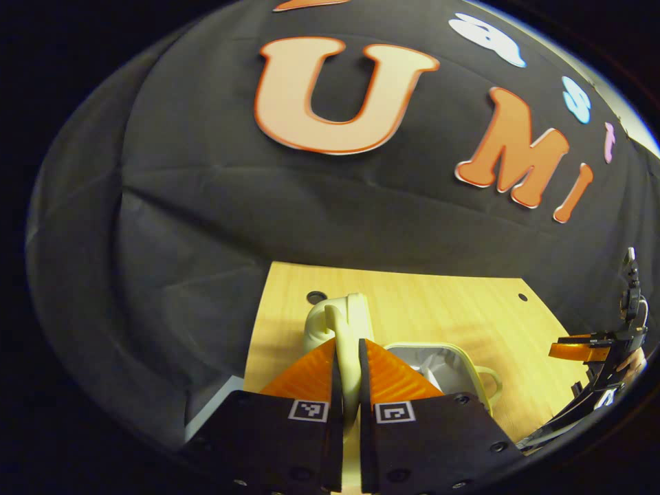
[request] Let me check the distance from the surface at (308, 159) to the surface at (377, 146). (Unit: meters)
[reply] 0.143 m
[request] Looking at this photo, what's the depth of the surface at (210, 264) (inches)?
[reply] 23.3 in
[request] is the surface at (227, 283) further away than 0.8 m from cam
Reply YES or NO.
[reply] NO
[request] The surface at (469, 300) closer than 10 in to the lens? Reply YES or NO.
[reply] NO
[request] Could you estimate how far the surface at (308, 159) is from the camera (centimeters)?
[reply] 42.1 cm
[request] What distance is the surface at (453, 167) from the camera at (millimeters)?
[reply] 388 mm
